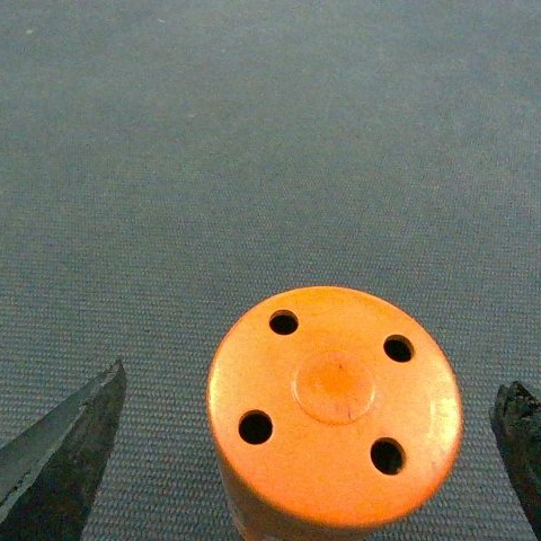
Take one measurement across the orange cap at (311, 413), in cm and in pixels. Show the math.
Real size ≈ 4.2 cm
Endpoints: (209, 420), (460, 405)
Size in the image = √((460 − 209)² + (420 − 405)²) = 251 px
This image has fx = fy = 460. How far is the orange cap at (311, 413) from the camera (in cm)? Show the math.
Distance from the camera = focal length × real size ÷ size in the image = 460 × 4.2 ÷ 251 = 7.7 cm
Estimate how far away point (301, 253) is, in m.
0.204
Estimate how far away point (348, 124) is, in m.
0.275
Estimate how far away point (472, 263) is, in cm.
20.3
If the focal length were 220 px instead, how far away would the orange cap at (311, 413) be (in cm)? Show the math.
Distance from the camera = focal length × real size ÷ size in the image = 220 × 4.2 ÷ 251 = 3.7 cm
